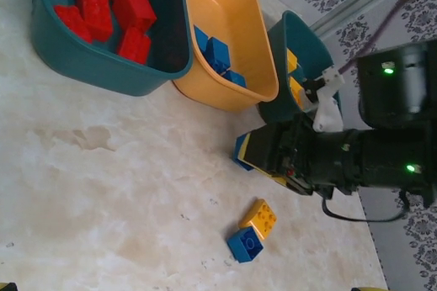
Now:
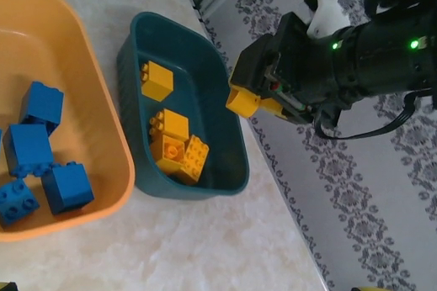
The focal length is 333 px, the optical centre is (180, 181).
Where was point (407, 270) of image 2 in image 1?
out of view
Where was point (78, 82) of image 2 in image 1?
[248, 35]
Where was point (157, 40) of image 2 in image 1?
[289, 36]
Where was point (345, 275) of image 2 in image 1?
[398, 270]
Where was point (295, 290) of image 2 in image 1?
[357, 252]
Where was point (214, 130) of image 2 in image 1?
hidden
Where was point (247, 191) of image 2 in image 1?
hidden
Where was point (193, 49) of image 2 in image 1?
[311, 49]
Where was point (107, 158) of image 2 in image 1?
[260, 81]
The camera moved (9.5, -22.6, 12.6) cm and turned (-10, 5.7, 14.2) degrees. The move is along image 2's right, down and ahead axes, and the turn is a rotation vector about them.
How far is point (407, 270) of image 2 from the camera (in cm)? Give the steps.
Same point in image 1: out of view, so can't triangulate
Depth by eye ≈ 54.8 cm
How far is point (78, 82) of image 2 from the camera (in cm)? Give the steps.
Same point in image 1: (248, 35)
Lens distortion: small
Without the rotation = (248, 35) rotated by (10, -5.7, -14.2) degrees = (171, -48)
Disparity in y = -48 − 82 = -130 px
Pixels from centre = -48 − 181 = -229 px
Depth = (focal length × move down − pixels from centre × move ahead) ÷ disparity = (333 × (-22.6) − (-229) × 12.6) ÷ (-130) = (-7525.8 − (-2885.4)) ÷ (-130) = -4640.4 ÷ (-130) = 35.7 cm
